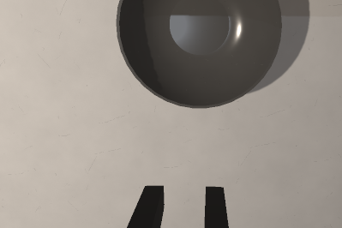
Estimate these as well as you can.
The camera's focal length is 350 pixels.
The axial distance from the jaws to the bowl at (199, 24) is 31 centimetres.
